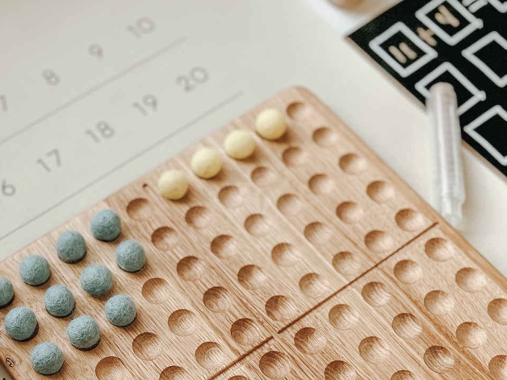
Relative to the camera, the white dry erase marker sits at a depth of 603mm.
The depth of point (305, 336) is 557mm.
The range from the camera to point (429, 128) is 621mm.
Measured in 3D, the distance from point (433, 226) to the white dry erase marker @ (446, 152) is 52mm.
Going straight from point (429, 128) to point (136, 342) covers 216mm.
